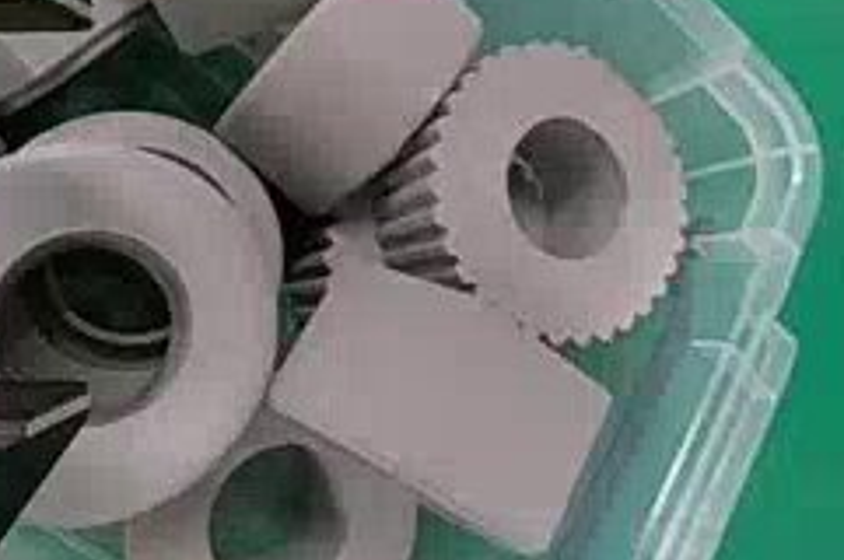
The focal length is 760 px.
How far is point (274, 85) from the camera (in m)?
0.24
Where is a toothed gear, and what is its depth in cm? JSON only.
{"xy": [534, 190], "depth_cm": 31.2}
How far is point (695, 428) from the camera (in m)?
0.23
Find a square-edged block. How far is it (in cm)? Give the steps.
Pixel: (422, 383)
Endpoints: (310, 325), (580, 473)
Span in pixels = sqrt((580 - 310)^2 + (473 - 325)^2) = 308 px
Physical span: about 8.4 cm
Distance = focal length * physical span / span in pixels = 760 * 8.4 / 308 = 20.7 cm
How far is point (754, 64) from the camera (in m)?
0.26
